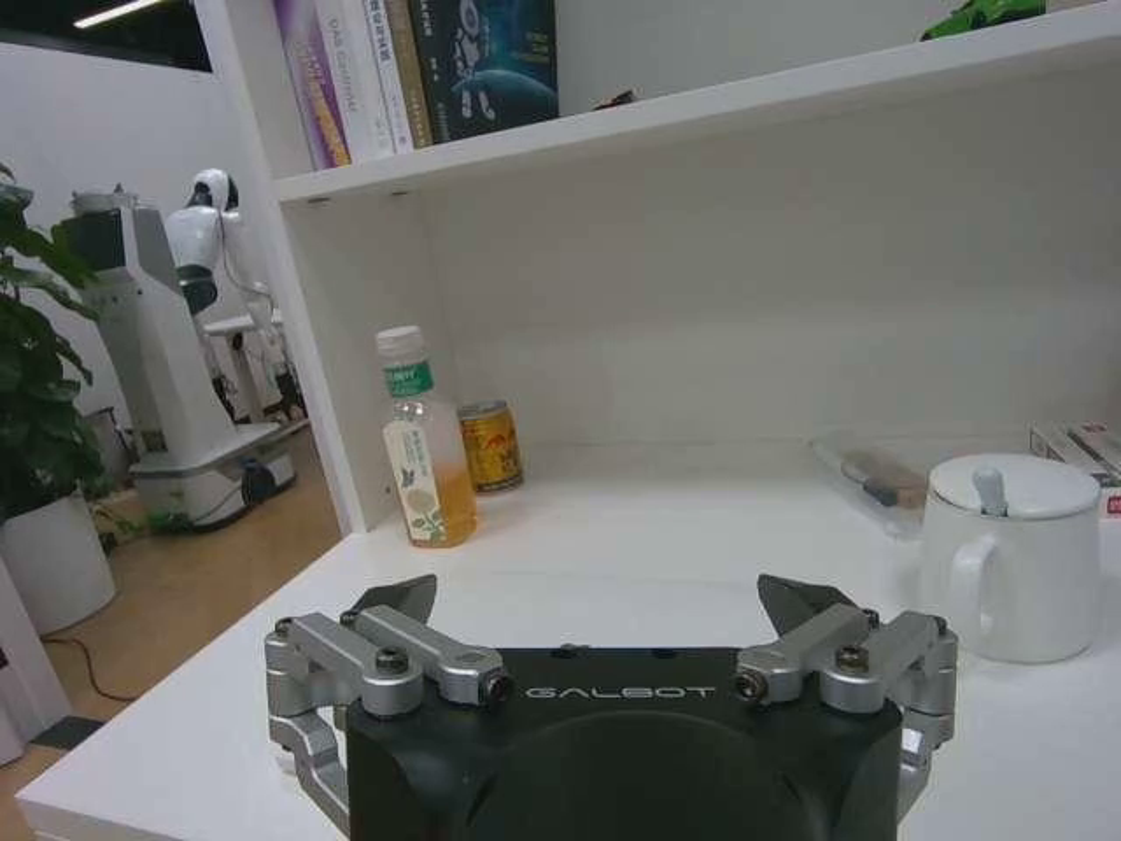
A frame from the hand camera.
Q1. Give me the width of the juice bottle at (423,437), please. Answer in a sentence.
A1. The juice bottle at (423,437) measures 68 millimeters across.

